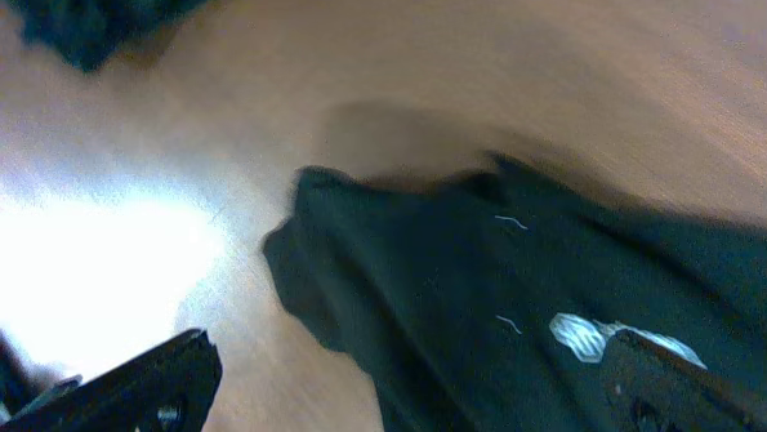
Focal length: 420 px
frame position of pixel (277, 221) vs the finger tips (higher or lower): higher
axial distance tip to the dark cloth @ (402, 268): 19 cm
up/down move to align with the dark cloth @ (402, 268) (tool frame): down: 10 cm
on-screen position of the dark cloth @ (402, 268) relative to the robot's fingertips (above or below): above
